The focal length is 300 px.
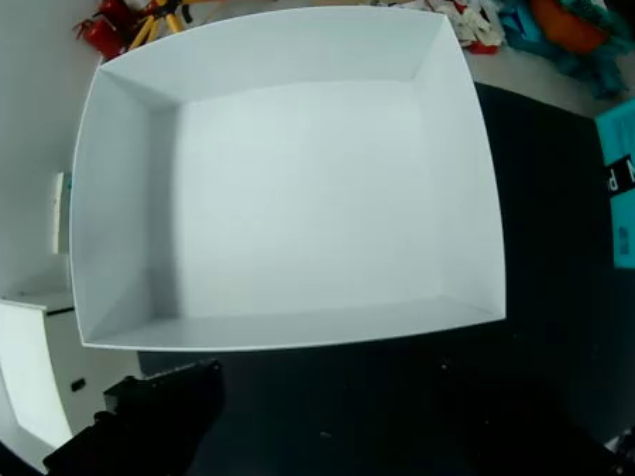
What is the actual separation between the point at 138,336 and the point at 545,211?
20.89 inches

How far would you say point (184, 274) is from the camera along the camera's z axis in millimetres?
345

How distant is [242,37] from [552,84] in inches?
69.36

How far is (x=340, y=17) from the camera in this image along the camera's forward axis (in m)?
0.231

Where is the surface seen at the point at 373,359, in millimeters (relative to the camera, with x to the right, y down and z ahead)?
(66, 145, 332)

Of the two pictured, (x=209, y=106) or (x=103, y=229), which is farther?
(x=209, y=106)

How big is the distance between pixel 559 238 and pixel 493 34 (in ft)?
4.364

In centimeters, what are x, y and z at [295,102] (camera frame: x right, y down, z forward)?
(-2.9, -17.5, 35.6)

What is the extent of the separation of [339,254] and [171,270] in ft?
0.696

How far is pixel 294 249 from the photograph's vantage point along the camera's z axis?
13.51 inches

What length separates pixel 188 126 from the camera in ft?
1.178

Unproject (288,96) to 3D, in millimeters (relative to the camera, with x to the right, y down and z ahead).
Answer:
(-39, -184, 357)

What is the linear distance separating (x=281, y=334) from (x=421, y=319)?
0.386 feet

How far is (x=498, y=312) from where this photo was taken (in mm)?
201

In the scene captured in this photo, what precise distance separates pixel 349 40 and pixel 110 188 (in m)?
0.304

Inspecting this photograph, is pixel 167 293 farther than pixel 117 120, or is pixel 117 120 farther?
pixel 167 293

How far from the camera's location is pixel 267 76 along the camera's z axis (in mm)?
333

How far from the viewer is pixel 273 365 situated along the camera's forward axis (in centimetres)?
33.5

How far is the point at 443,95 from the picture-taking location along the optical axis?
0.270 m

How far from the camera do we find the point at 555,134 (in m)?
0.348
